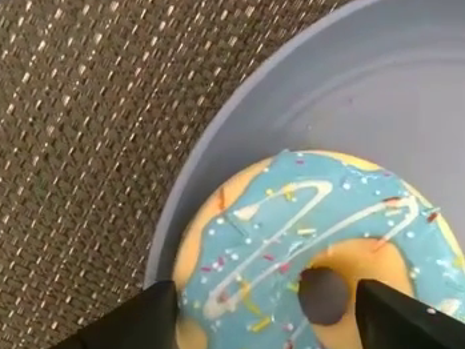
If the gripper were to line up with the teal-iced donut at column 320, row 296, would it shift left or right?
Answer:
Right
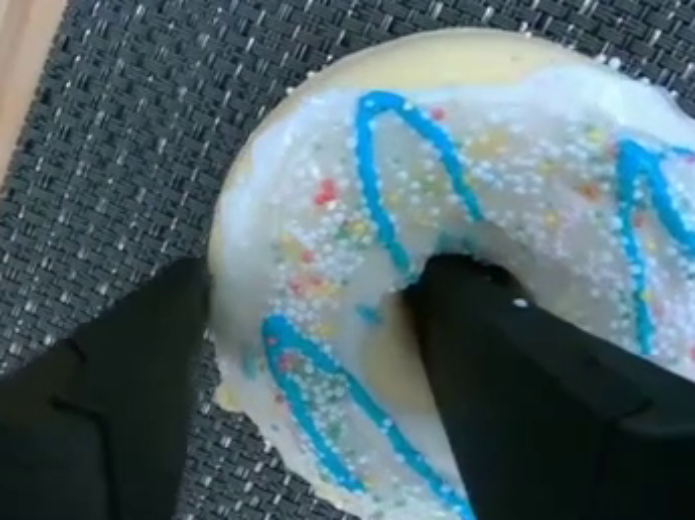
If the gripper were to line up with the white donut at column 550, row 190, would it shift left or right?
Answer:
Right
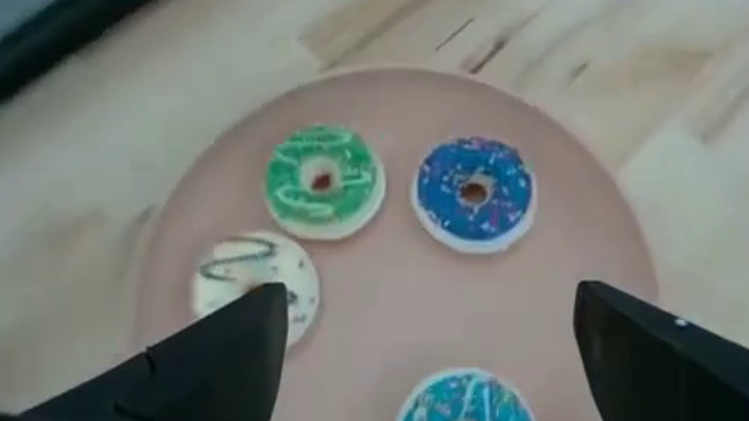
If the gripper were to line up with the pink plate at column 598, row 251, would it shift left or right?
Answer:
Right
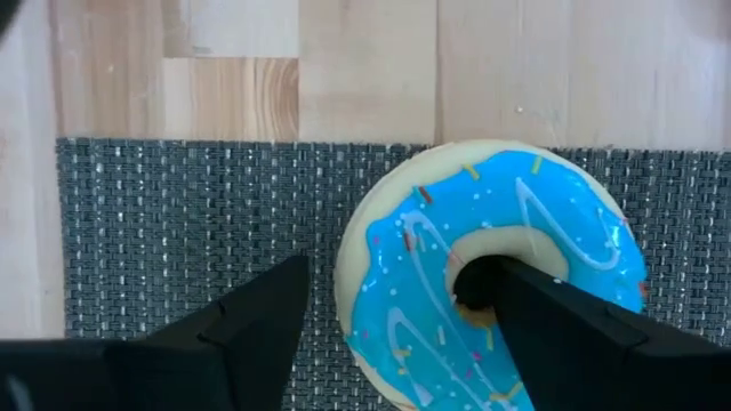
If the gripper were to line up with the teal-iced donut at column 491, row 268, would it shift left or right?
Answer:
Right
